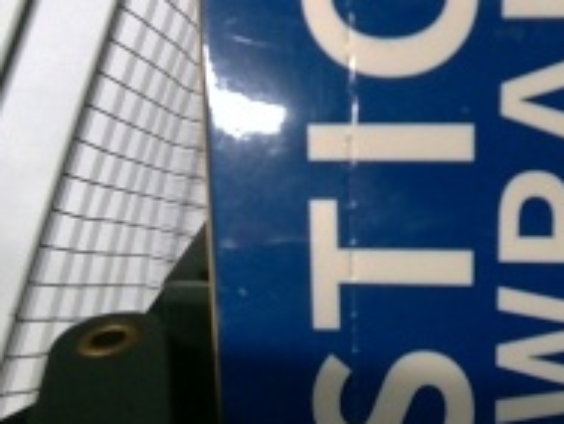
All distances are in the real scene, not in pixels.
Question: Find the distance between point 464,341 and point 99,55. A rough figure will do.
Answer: 32 centimeters.

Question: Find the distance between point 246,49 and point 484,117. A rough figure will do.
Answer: 2 centimeters.

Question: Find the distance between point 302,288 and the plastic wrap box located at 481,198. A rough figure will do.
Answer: 2 centimeters.

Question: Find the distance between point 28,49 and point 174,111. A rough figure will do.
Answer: 9 centimeters.

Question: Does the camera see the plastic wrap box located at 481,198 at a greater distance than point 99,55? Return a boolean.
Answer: False

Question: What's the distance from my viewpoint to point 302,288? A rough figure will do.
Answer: 7 centimeters.

